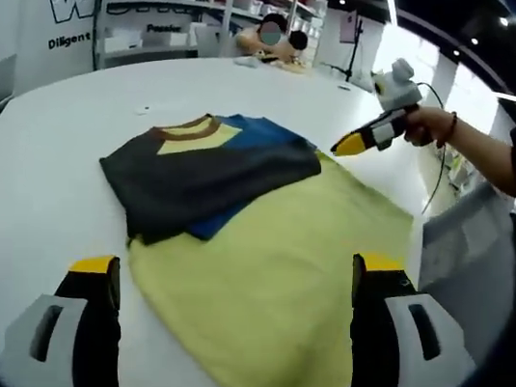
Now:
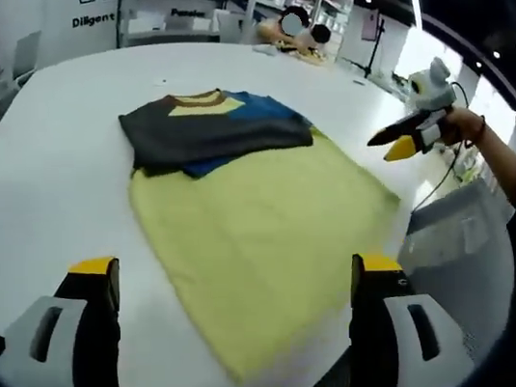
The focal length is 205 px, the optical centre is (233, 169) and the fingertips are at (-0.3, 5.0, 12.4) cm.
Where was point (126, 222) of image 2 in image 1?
[135, 306]
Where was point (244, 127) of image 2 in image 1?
[246, 163]
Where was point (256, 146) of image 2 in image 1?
[262, 187]
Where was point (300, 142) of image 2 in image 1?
[308, 172]
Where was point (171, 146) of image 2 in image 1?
[167, 199]
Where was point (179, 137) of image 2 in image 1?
[175, 185]
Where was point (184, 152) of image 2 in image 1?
[184, 205]
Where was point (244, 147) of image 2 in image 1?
[250, 190]
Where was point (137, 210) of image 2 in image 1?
[145, 293]
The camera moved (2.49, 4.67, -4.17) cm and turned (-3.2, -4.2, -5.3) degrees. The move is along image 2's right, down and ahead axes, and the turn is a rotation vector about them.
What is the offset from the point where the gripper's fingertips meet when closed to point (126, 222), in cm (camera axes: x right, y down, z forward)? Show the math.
In image 1: (135, 306)
Lens distortion: too large to triangulate
Estimated depth ≈ 18.6 cm
Right of the camera ≈ -11.1 cm
Down from the camera ≈ 5.5 cm
Offset = (right, down, depth) − fingertips = (-11.1, 5.5, 18.6) − (-0.3, 5.0, 12.4) = (-10.8, 0.5, 6.2) cm
Would closing now pinch that exact spot? no
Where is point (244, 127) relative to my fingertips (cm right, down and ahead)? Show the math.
In image 1: (246, 163)
Lens distortion: small
Corrected for the turn = (246, 163) rotated by (3.2, 4.2, 5.3) degrees = (262, 153)
Disparity in y = 153 − 127 = 26 px
Pixels from centre = 153 − 169 = -16 px
Depth = (focal length × move down − pixels from centre × move ahead) / disparity = (205 × 4.67 − (-16) × (-4.17)) / 26 = (957.35 − 66.72) / 26 = 890.63 / 26 = 34.3 cm
Right of the camera = (x − centre x) × depth / focal length = (244 − 233) × 34.3 / 205 = 1.8 cm
Down from the camera = (y − centre y) × depth / focal length = (127 − 169) × 34.3 / 205 = -7.0 cm
Offset = (right, down, depth) − fingertips = (1.8, -7.0, 34.3) − (-0.3, 5.0, 12.4) = (2.1, -12.0, 21.9) cm
Would closing now pinch that exact spot? no
